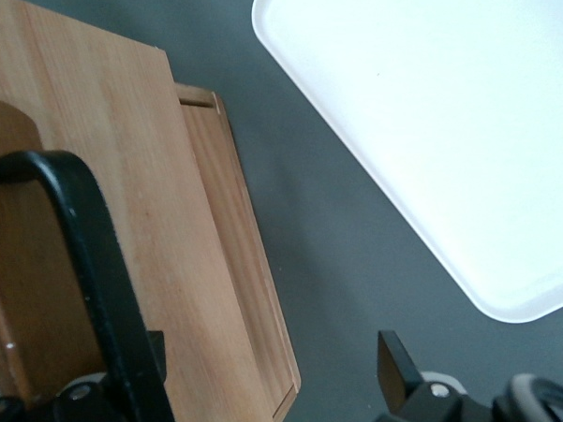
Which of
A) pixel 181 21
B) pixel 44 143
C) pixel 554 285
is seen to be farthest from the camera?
pixel 181 21

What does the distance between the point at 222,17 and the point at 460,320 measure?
37.9 centimetres

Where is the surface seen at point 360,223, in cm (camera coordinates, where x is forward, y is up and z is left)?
(35.3, -1.2, -7.7)

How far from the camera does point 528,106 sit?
27.7 centimetres

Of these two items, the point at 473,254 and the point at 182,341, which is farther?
the point at 473,254

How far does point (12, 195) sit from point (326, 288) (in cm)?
30.0

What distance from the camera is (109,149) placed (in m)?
0.186

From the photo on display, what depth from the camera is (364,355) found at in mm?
377

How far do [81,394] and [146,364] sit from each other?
0.020m

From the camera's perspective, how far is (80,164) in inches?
4.51

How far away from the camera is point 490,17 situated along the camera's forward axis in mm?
278

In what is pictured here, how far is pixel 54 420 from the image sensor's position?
9.5cm

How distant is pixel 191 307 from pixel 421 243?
223 mm

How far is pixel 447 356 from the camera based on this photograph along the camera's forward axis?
0.342 m

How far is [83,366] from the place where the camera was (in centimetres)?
13.9

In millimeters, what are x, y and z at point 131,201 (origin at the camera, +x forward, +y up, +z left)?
(189, 5, 78)

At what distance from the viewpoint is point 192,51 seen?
0.392 meters

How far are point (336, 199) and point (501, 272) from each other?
0.524ft

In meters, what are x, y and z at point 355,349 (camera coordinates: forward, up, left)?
(0.381, -0.148, -0.079)

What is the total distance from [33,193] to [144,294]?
0.068m

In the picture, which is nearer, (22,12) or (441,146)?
(22,12)

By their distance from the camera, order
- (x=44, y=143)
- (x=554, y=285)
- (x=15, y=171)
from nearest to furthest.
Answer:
(x=15, y=171) → (x=44, y=143) → (x=554, y=285)

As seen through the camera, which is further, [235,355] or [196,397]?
[235,355]
